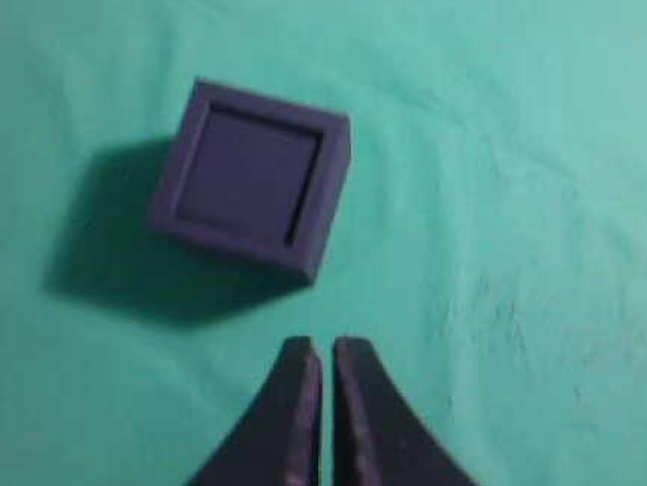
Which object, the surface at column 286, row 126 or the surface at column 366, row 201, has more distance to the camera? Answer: The surface at column 366, row 201
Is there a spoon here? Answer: No, there is no spoon in view.
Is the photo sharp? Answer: No, the photo looks soft and slightly blurry.
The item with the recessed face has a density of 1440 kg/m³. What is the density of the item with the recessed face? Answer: 1440 kg/m³
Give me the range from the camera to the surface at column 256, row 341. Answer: About 42.4 centimeters
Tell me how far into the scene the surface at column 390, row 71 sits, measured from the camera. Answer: About 44.9 centimeters
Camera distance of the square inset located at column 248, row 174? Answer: About 35.9 centimeters
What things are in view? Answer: Dark purple cube, green surface, dark gripper fingers
